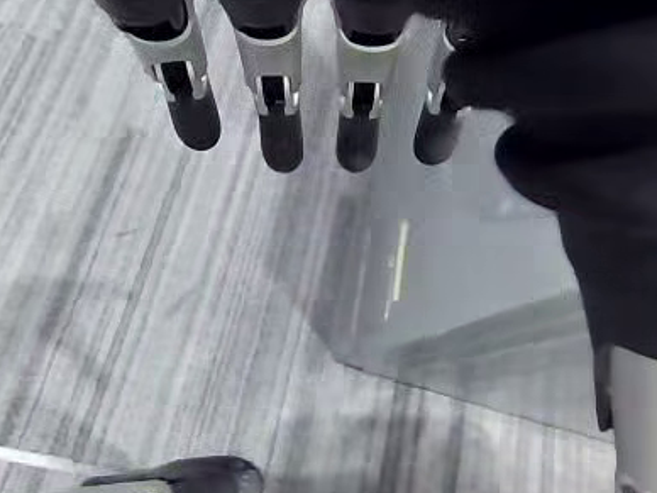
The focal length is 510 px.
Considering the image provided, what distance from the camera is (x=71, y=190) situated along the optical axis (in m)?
0.628

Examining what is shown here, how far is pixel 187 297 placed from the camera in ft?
2.036

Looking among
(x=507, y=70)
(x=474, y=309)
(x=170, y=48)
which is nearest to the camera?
(x=507, y=70)

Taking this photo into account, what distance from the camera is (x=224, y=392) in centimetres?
59.9

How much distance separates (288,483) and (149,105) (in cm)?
48.6

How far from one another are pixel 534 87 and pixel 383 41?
8.4cm

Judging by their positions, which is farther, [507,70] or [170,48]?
[170,48]

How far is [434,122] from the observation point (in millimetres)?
144

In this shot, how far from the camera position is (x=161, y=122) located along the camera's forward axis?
0.672 metres

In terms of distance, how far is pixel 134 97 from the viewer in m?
0.675

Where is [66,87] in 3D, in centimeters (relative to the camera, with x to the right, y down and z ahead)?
(-31.4, -19.4, 66.0)

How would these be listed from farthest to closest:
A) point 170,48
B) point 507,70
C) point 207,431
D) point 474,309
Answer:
point 207,431 > point 474,309 > point 170,48 > point 507,70

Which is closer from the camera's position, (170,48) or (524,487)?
(170,48)

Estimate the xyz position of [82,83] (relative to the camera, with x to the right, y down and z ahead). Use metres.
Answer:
(-0.299, -0.200, 0.665)

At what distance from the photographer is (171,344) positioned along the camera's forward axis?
602 millimetres

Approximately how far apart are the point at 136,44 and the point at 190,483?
449mm

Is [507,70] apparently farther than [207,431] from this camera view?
No

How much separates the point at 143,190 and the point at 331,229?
0.232 m

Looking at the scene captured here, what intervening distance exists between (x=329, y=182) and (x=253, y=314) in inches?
8.04

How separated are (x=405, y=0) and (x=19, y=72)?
28.26 inches

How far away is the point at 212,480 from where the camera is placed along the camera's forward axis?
1.667 feet

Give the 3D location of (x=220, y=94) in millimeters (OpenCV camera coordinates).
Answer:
(-142, -204, 703)

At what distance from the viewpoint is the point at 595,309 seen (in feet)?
0.218
